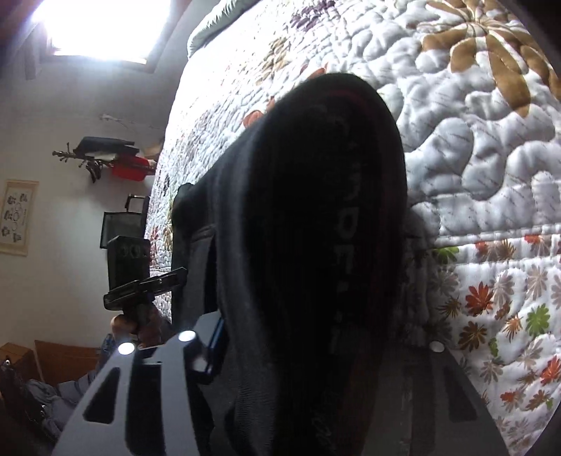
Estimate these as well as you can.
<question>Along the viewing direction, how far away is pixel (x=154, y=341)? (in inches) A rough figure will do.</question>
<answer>I'd say 11 in.</answer>
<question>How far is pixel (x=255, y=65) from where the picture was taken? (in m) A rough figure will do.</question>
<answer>Around 0.23 m.</answer>
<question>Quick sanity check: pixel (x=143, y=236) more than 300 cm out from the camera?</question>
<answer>No</answer>
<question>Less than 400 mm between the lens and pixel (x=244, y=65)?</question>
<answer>Yes</answer>
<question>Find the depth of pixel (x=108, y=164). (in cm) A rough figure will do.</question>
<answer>Looks like 173 cm.</answer>
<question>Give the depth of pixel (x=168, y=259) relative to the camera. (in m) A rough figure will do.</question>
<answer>The depth is 0.45 m.</answer>
